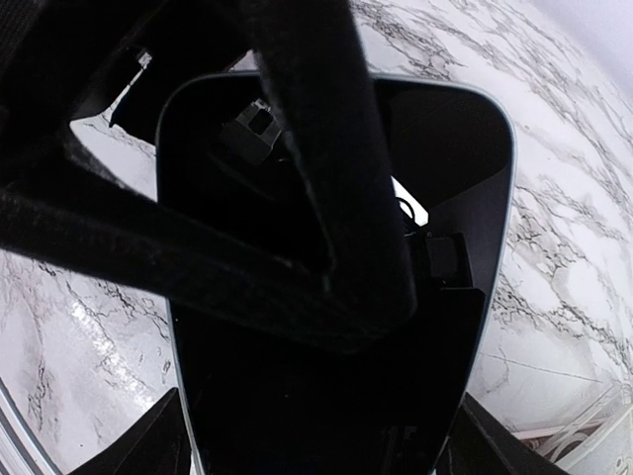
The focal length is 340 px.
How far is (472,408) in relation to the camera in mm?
75

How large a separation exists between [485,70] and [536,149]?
0.294 ft

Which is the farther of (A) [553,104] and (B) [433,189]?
(A) [553,104]

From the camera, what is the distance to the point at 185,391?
86mm

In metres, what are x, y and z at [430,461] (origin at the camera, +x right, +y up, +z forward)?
(0.035, -0.065, 0.079)

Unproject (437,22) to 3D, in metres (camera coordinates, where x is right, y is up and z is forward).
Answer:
(0.131, 0.215, 0.282)

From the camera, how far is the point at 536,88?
0.892ft

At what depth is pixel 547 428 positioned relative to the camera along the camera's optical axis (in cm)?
16.1

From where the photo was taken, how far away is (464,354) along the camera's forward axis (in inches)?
2.77

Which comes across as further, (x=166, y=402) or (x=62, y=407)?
(x=62, y=407)

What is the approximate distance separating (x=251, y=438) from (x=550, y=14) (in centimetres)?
61.4

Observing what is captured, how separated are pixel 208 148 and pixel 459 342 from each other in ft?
0.22

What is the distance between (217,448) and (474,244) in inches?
3.58

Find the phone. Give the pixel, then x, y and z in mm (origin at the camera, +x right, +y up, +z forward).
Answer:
(456,158), at (30, 15, 63)

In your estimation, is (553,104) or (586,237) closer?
(586,237)

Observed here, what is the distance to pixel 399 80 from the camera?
60 mm

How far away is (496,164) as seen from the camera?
0.06 metres

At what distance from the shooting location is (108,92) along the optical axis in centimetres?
7.5
